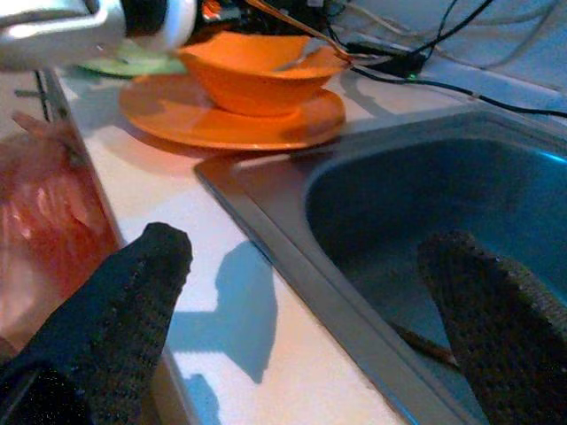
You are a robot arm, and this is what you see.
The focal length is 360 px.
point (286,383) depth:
0.14 m
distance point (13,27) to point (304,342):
0.20 m
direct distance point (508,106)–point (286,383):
0.50 m
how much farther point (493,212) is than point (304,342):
0.27 m
